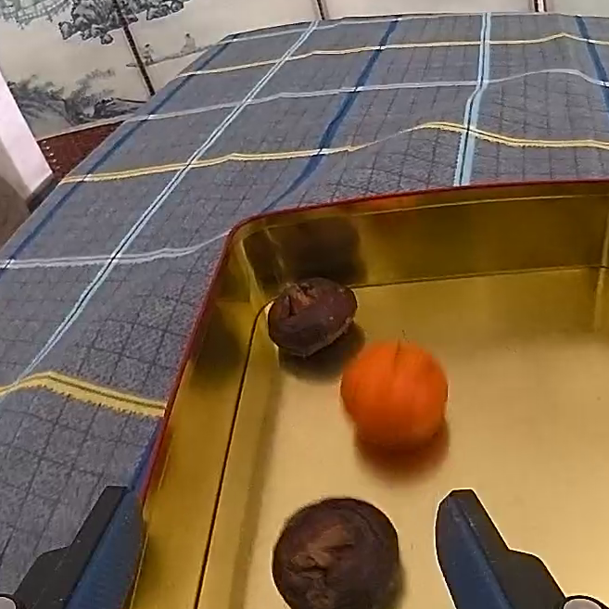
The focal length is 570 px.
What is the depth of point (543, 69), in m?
0.391
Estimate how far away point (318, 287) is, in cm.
23.6
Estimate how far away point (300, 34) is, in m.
0.590
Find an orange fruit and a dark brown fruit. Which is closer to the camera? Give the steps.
Orange fruit: pixel (394, 386), depth ≈ 18.4 cm
Dark brown fruit: pixel (337, 571), depth ≈ 15.0 cm
Compare the depths: 15.0 < 18.4
Closer to the camera: dark brown fruit
